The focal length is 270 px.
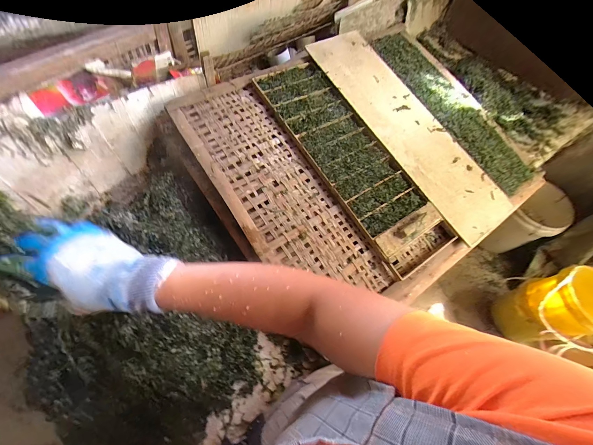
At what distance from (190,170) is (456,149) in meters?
0.789

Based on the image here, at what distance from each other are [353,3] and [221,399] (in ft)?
4.030

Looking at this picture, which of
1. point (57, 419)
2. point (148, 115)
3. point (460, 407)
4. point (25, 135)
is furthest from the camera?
point (148, 115)

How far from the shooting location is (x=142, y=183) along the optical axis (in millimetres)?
835

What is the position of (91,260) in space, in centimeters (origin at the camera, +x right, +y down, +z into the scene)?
(-22.9, 4.3, 29.8)

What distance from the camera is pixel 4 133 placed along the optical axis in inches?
24.18

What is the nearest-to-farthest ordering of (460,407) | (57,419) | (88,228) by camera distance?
1. (460,407)
2. (88,228)
3. (57,419)

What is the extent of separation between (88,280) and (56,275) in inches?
1.17

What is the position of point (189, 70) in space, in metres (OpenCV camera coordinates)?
(-0.327, -0.463, 0.815)

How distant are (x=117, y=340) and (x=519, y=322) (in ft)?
5.078

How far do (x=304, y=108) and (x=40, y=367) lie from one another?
2.756 ft

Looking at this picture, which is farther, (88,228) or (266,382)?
(266,382)

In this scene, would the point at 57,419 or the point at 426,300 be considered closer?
the point at 57,419

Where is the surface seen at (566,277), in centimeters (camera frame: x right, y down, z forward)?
(105.6, 21.6, 104.5)

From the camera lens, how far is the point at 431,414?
0.168 meters

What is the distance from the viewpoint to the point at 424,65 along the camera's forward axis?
917 mm

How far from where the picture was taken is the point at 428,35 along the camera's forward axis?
1256 millimetres

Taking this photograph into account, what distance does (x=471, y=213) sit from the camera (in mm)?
766

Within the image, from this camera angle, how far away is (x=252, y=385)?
58.2 centimetres

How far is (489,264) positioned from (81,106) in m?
1.998

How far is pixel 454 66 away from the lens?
119.4 centimetres

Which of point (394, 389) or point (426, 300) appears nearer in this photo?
point (394, 389)

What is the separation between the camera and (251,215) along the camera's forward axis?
2.190 ft
